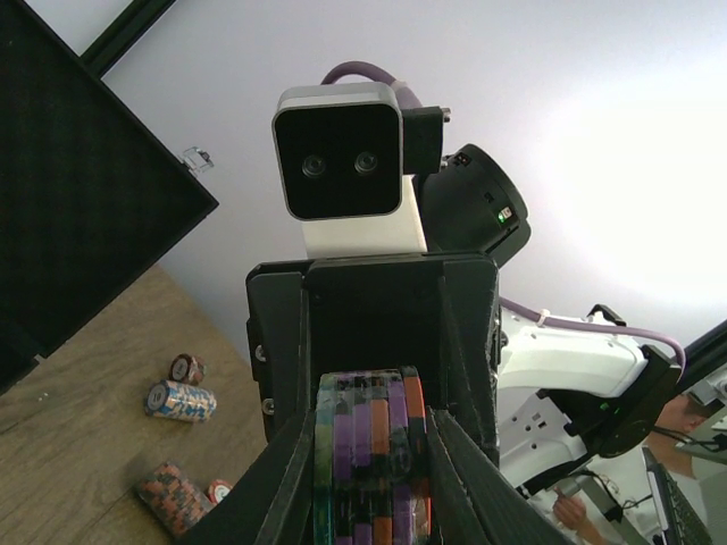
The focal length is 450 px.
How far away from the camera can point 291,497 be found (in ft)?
0.21

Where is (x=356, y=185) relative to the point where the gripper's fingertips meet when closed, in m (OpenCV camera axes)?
(-0.005, -0.067, 0.066)

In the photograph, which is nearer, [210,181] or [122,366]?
[122,366]

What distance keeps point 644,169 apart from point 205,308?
756mm

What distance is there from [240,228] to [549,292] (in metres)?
0.53

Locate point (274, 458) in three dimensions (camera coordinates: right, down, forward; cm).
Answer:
(-1.5, 2.9, 7.0)

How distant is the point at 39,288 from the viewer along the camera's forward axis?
0.39 m

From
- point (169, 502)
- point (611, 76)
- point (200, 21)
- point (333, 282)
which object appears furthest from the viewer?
point (200, 21)

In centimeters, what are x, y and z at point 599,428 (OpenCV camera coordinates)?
(22.0, 14.5, 42.0)

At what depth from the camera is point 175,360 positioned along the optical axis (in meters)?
0.56

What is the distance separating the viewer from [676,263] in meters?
0.70

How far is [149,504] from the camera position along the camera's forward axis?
1.309 ft

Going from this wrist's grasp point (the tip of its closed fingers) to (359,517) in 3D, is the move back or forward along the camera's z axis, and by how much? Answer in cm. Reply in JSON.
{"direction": "back", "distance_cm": 1.8}

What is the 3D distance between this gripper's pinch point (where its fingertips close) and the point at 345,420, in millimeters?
15

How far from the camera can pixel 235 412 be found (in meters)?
0.62

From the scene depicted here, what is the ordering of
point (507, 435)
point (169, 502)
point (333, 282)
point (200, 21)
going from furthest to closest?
point (200, 21), point (507, 435), point (169, 502), point (333, 282)

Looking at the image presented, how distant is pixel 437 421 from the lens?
3.34 inches

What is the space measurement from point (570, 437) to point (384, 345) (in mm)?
341

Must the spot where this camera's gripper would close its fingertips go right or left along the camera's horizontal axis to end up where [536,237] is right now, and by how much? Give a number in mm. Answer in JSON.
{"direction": "right", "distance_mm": 270}

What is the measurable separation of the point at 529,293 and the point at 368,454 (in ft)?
2.30

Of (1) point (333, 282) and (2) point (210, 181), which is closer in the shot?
(1) point (333, 282)

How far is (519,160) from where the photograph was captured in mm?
702

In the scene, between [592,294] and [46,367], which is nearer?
[46,367]

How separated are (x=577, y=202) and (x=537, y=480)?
1.437 ft

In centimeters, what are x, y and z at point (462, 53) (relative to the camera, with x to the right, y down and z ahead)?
(14.8, -34.7, 68.9)

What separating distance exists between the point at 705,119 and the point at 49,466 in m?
0.92

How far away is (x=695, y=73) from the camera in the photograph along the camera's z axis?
2.161 ft
